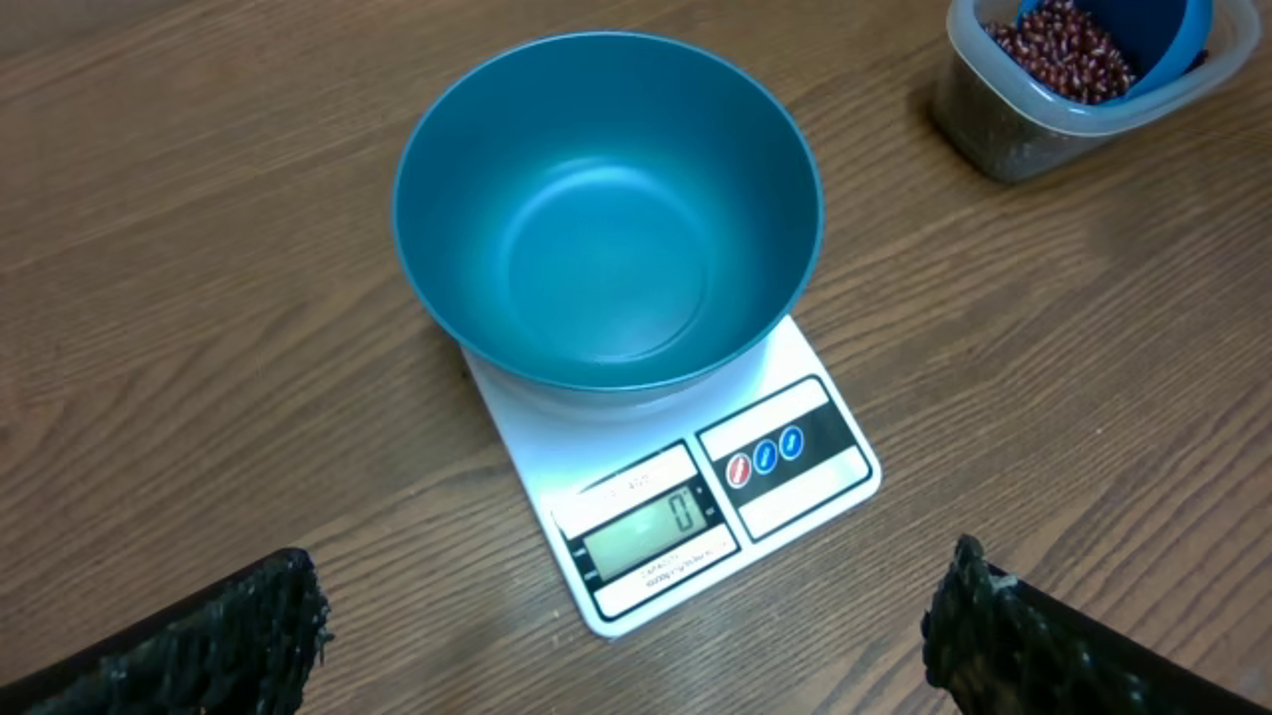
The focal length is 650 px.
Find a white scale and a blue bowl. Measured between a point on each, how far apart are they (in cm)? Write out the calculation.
White scale: pixel (682, 479), depth ≈ 29.0 cm
Blue bowl: pixel (611, 211), depth ≈ 31.8 cm
Offset across the image ≈ 13.1 cm
Depth offset = 31.8 - 29.0 = 2.8 cm
Distance = √(offset across the image² + depth offset²) = √(13.1² + 2.8²) = 13.4 cm
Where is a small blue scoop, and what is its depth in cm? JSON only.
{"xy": [1159, 28], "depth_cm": 34.1}
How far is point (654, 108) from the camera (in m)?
0.30
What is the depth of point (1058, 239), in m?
0.37
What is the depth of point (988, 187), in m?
0.39
